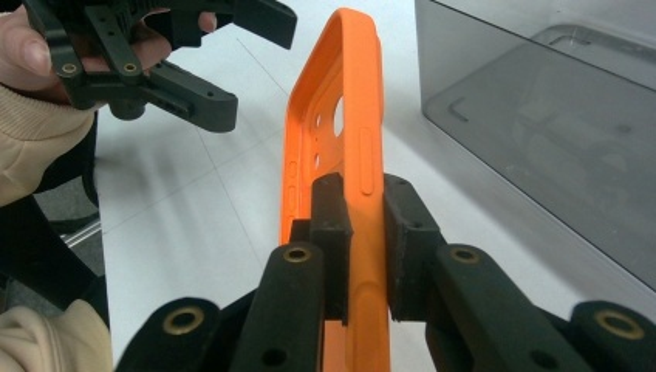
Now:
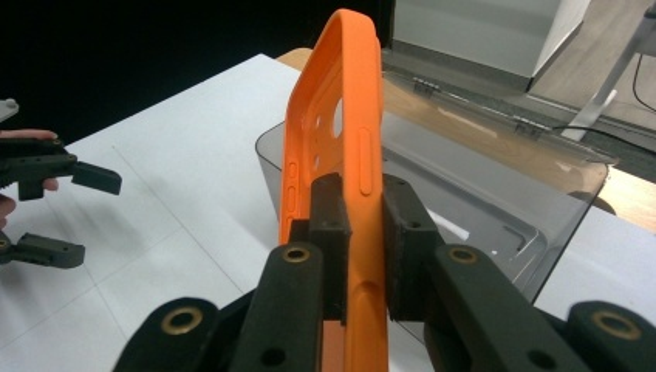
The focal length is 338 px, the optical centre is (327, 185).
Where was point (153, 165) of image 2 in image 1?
[276, 54]
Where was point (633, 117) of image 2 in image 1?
out of view
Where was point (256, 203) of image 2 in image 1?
[392, 95]
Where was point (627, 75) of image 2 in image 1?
out of view
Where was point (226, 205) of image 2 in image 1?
hidden
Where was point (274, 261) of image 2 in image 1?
on the gripper
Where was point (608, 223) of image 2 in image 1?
out of view
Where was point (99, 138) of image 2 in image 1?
[225, 31]
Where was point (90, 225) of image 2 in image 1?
hidden
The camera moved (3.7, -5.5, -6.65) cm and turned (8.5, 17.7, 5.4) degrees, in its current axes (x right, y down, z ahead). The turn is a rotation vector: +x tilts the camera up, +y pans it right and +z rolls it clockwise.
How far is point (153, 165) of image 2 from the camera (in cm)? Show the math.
Match in image 1: (276, 54)
Lens distortion: small
Without the rotation = (276, 54) rotated by (-8.5, -17.7, -5.4) degrees = (154, 109)
Disparity in y = 109 − 165 = -56 px
Pixels from centre = 109 − 185 = -76 px
Depth = (focal length × move down − pixels from centre × move ahead) / disparity = (338 × (-5.5) − (-76) × (-6.65)) / (-56) = (-1859 − 505.4) / (-56) = -2364.4 / (-56) = 42.2 cm
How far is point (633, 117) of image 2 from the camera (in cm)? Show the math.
Match in image 1: out of view, so can't triangulate
Depth ≈ 150.1 cm
